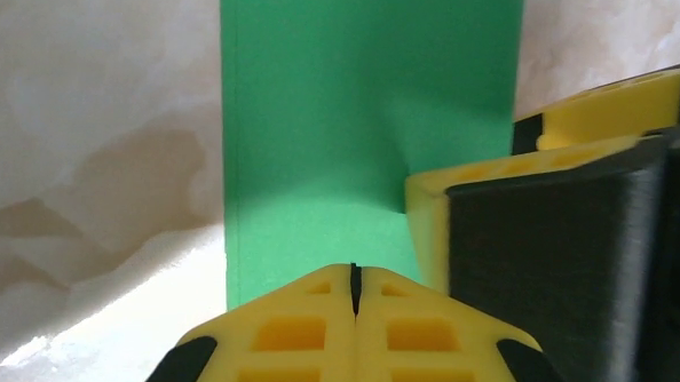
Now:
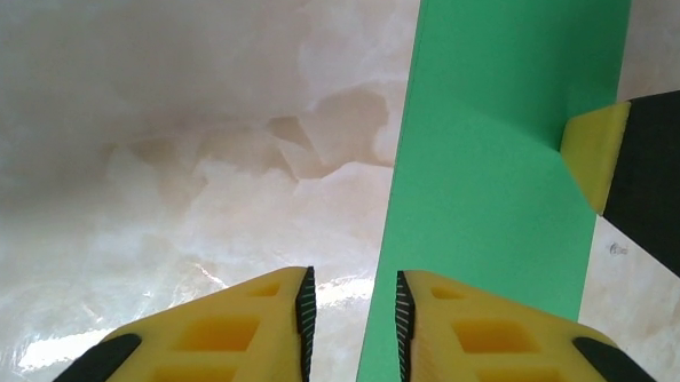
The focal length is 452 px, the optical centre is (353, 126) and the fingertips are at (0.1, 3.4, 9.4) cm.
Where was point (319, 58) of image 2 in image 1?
[57, 100]
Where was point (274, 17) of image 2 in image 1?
out of view
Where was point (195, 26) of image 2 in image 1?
out of view
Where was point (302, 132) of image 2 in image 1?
[56, 216]
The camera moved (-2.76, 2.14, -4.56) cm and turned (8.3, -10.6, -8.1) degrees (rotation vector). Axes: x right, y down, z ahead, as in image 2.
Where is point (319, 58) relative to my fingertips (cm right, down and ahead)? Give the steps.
In image 1: (57, 100)
Lens distortion: small
Corrected for the turn = (57, 100) rotated by (-8.3, 10.6, 8.1) degrees = (167, 133)
Shift in x = 167 - 319 = -152 px
Pixels from centre = 167 - 353 = -186 px
Depth = (focal length * move right - pixels from centre * move ahead) / shift = (452 * (-2.76) - (-186) * (-4.56)) / (-152) = (-1247.52 - 848.16) / (-152) = -2095.68 / (-152) = 13.8 cm
Right of the camera = (x - centre x) * depth / focal length = (319 - 353) * 13.8 / 452 = -1.0 cm
Down from the camera = (y - centre y) * depth / focal length = (58 - 126) * 13.8 / 452 = -2.1 cm
From the fingertips = (right, down, depth) - fingertips = (-1.0, -2.1, 13.8) - (0.1, 3.4, 9.4) = (-1.1, -5.5, 4.4) cm
Between the fingers? no
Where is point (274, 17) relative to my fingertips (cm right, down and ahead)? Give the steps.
In image 1: out of view, so can't triangulate
Depth by eye: about 12.8 cm
Right of the camera = (x - centre x) * depth / focal length = (274 - 353) * 12.8 / 452 = -2.2 cm
Down from the camera = (y - centre y) * depth / focal length = (17 - 126) * 12.8 / 452 = -3.1 cm
From the fingertips = (right, down, depth) - fingertips = (-2.2, -3.1, 12.8) - (0.1, 3.4, 9.4) = (-2.3, -6.5, 3.4) cm
Between the fingers? no
